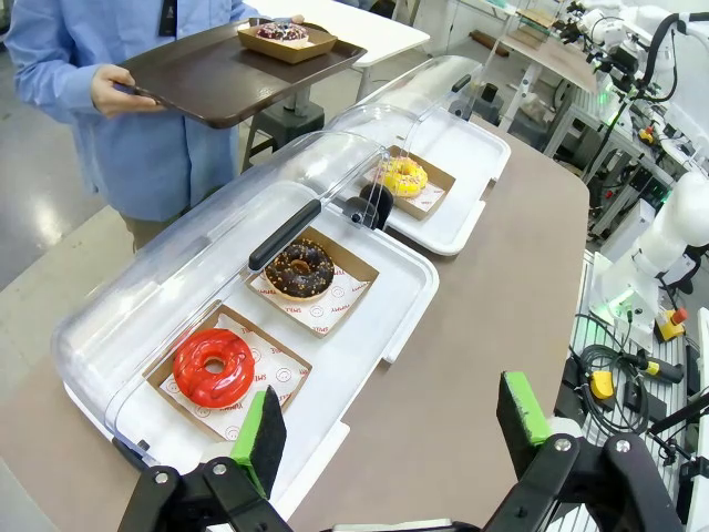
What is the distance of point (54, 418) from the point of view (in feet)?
1.159

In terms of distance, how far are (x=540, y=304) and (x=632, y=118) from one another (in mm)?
2315

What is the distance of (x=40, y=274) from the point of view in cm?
131.3

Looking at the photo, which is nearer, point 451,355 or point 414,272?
point 451,355

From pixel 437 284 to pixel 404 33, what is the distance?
1.263 metres

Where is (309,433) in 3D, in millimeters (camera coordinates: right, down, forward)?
(-49, 179, 417)

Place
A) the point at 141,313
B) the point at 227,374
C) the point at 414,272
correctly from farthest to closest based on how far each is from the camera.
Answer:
the point at 414,272 > the point at 227,374 > the point at 141,313

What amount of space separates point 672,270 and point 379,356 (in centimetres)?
214.1

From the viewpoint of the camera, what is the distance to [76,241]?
1448 millimetres

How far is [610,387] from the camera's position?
2.249 ft

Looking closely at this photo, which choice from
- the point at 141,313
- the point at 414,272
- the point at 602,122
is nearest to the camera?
the point at 141,313

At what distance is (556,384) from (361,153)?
0.434 meters

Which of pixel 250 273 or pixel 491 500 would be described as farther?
pixel 491 500

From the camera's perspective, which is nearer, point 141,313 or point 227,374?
point 141,313

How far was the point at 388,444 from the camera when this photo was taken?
43.7cm

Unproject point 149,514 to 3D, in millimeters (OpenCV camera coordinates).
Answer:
(-49, 59, 75)

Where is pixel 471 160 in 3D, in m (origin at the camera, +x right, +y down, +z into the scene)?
(0.253, -0.240, 0.819)

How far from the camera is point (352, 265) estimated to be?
0.557 meters

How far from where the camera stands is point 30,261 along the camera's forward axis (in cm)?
133.0

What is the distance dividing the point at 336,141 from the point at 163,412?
370mm

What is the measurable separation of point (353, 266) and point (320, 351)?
0.438 feet

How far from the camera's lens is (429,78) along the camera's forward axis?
65.0 cm

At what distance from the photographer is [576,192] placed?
88.2 centimetres
